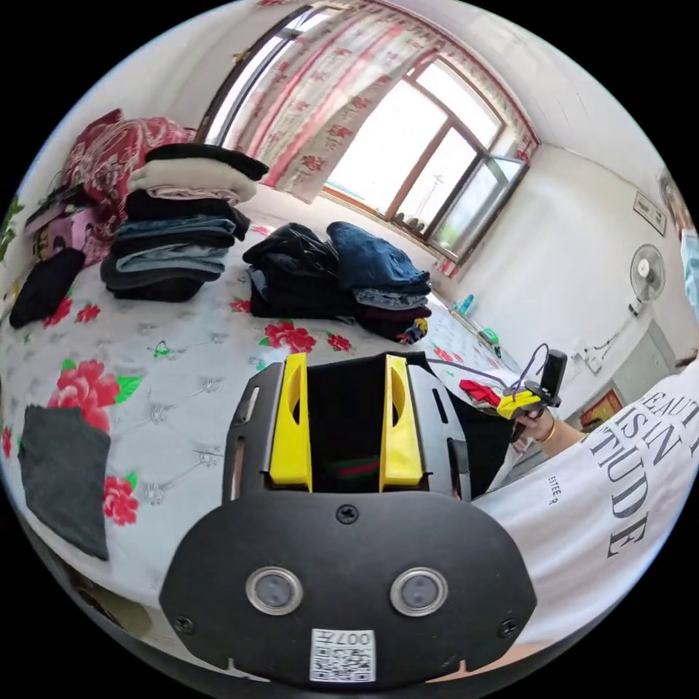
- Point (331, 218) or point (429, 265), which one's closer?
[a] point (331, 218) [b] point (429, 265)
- a
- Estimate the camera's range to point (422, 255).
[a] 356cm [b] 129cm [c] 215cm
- c
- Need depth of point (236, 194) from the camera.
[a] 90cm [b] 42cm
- b
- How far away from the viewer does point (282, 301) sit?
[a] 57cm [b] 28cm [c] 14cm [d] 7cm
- a
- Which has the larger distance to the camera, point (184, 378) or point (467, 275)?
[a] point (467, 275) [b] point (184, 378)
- a
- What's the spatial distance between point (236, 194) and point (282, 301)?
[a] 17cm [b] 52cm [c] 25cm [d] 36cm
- d
